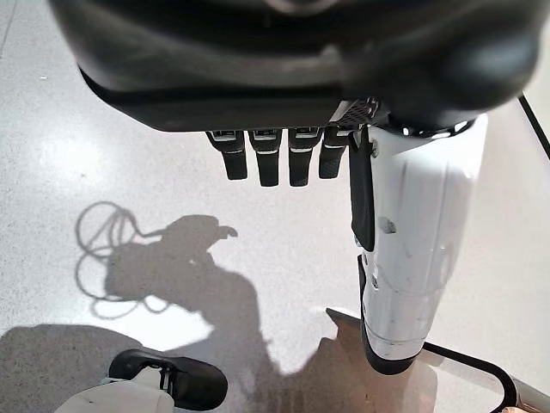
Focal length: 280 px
**From where this photo was taken, how far away is pixel column 118, row 208?**
Roughly 0.477 m.

**Is pixel column 463, row 283 more in the foreground than pixel column 219, row 331?**
Nope.

**Of the two, pixel column 499, row 278 and pixel column 224, row 303, which is closest to the camera?**
Pixel column 224, row 303, it seems.

**At what distance from the camera does pixel column 514, row 199 appear?**
It's 0.990 m away.

